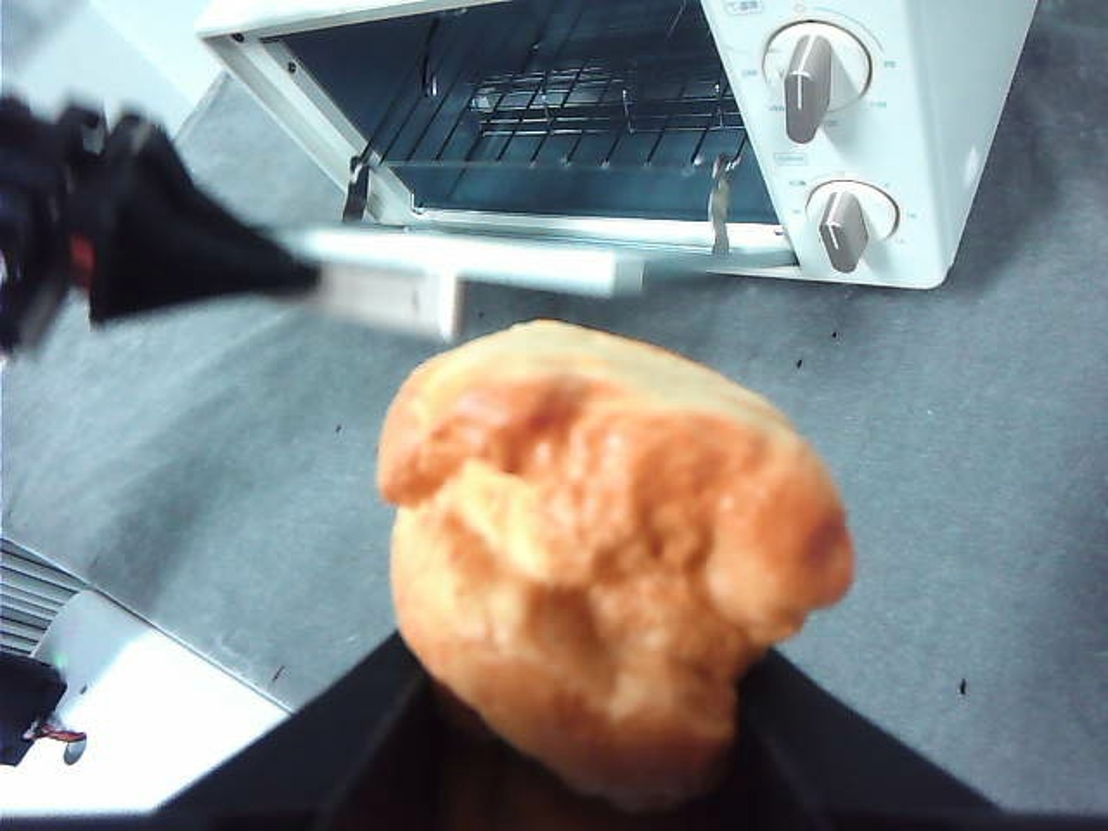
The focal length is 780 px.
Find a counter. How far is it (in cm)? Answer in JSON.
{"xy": [970, 450], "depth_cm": 33.4}
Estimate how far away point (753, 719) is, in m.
0.08
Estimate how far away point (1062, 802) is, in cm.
26.5
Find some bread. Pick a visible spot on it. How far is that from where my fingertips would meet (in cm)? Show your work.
Where the fingertips would meet: pixel (574, 600), depth ≈ 12.3 cm
Bread: pixel (606, 554), depth ≈ 7.6 cm
Forward = object depth - fingertip depth = 7.6 - 12.3 = -4.7 cm
Right of the fingertips ≈ 0.3 cm
Down from the fingertips ≈ -1.6 cm
Straight-line distance = √(forward² + right² + down²) = √((-4.7)² + 0.3² + (-1.6)²) = 5.0 cm
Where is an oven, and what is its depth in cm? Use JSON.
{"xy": [935, 156], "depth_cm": 28.7}
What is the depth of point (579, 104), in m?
0.52
